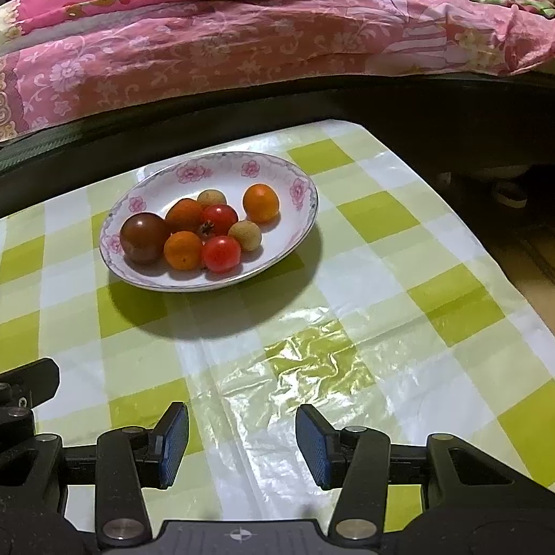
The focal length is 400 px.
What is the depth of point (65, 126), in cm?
40.3
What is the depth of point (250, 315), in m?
0.282
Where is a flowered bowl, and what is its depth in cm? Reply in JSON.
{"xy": [283, 175], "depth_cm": 34.0}
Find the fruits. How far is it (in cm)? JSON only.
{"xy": [186, 234], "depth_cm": 29.5}
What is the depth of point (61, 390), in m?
0.262
